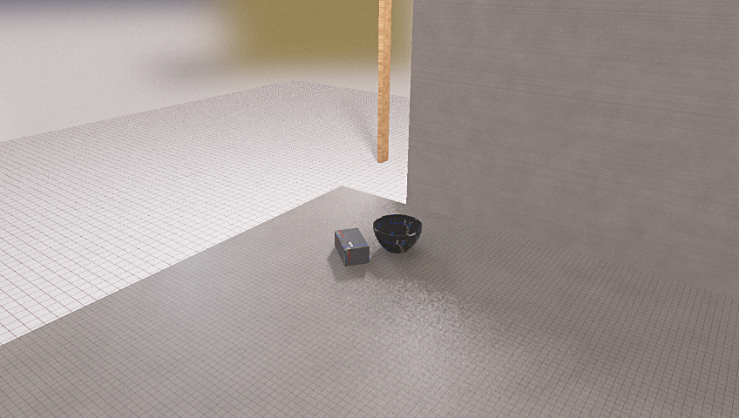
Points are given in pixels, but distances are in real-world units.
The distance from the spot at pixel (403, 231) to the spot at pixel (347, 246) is 12.5 centimetres.
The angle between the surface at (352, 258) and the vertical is 0 deg.
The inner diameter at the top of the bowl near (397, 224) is 7.9 centimetres.
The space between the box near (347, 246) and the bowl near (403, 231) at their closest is 2.0 centimetres.
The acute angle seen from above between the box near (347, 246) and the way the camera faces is 16 deg.
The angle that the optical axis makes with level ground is 24 deg.
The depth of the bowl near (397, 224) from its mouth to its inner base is 3.8 centimetres.
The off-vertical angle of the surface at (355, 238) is 90 deg.
